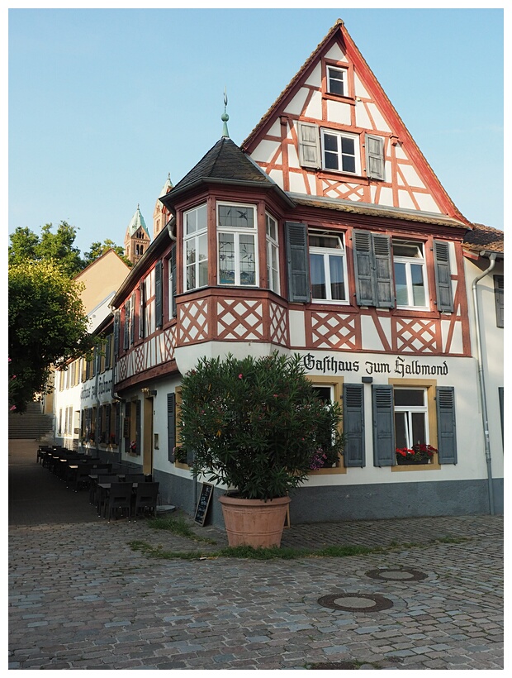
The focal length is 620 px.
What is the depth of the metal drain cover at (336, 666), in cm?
474.2
